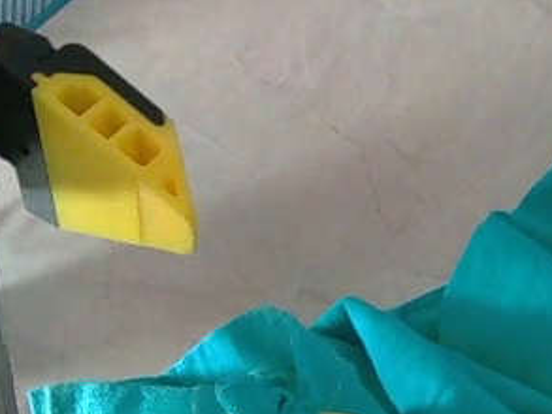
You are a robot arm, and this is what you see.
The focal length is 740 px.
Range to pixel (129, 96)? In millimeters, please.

223 mm

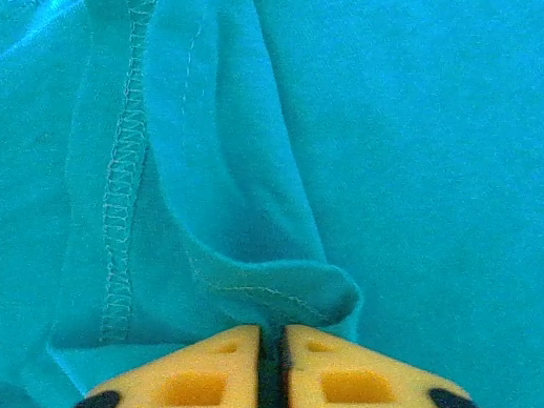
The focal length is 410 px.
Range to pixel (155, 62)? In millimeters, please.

90 mm

